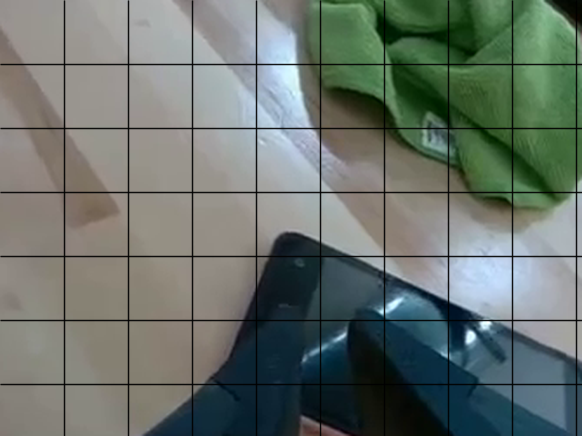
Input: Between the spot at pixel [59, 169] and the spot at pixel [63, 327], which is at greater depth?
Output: the spot at pixel [59, 169]
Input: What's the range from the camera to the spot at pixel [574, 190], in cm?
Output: 30.2 centimetres
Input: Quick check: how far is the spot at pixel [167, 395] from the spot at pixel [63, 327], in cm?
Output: 4.2 centimetres
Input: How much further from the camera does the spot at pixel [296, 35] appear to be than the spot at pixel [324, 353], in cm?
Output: 13.1 centimetres
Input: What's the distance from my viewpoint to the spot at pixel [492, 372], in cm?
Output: 21.9 centimetres
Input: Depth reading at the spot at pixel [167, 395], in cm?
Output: 18.4 centimetres
